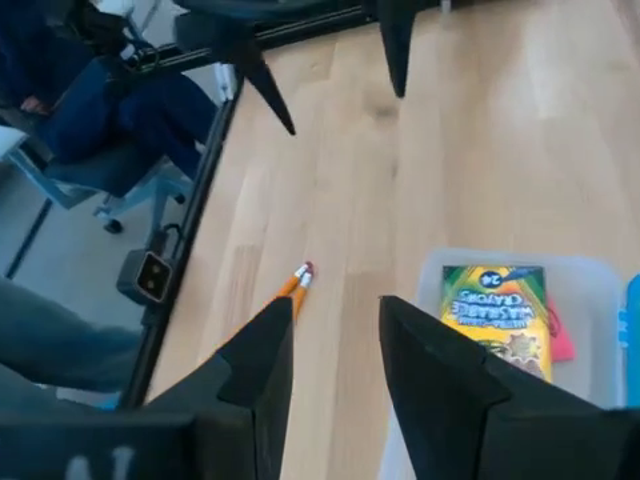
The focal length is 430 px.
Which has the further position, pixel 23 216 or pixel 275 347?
pixel 23 216

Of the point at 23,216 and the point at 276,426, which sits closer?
the point at 276,426

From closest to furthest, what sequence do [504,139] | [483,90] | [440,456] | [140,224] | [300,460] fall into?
[440,456], [300,460], [504,139], [483,90], [140,224]

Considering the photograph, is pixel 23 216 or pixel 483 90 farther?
pixel 23 216

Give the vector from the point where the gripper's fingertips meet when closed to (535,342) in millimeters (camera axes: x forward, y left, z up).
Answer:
(180, -136, -49)

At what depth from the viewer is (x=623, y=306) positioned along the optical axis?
32.2 cm

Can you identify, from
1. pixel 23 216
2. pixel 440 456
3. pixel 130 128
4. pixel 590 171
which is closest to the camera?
pixel 440 456

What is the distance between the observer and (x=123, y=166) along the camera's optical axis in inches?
47.40

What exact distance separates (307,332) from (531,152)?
0.27 metres

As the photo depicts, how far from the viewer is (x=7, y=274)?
5.584 feet

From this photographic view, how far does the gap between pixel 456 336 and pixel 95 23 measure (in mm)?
774

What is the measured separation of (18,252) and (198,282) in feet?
5.69

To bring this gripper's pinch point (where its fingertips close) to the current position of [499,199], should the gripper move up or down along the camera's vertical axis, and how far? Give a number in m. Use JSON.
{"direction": "up", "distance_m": 0.056}

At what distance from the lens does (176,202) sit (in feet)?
5.07

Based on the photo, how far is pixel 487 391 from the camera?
2.43 inches

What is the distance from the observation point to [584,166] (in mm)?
396

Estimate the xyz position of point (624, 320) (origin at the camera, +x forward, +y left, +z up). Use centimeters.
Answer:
(31.1, -21.2, -5.6)

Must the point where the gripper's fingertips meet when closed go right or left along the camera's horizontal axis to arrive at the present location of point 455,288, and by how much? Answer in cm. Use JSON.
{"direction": "right", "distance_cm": 9.7}

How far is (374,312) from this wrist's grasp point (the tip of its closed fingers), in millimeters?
278

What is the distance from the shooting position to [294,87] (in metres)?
0.59

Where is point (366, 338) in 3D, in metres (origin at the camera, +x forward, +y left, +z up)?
(0.370, -0.038, -0.083)

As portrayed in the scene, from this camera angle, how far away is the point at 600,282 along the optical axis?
0.34 metres

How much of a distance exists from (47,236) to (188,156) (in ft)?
3.04

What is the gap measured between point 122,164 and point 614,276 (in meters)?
1.20

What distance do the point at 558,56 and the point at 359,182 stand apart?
25.4 centimetres

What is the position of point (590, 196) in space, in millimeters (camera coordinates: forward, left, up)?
(379, -230, 37)

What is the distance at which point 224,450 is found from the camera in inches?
1.61
